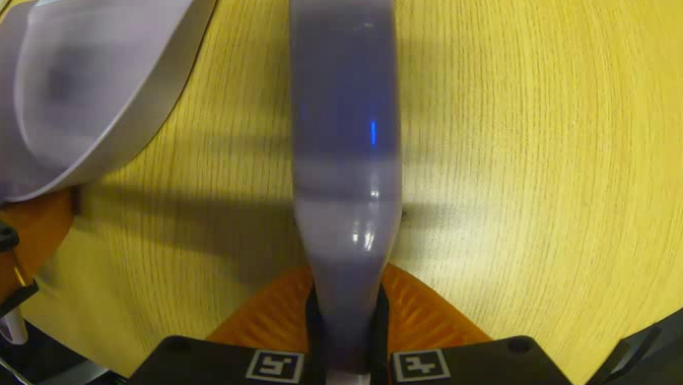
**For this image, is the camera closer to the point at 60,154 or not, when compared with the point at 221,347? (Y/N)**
N

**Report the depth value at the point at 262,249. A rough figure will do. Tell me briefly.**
Roughly 16 centimeters from the viewpoint.

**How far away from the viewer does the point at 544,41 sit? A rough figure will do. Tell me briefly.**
Maybe 13 centimeters.

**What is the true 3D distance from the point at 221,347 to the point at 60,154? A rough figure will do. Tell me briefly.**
That's roughly 17 centimeters.

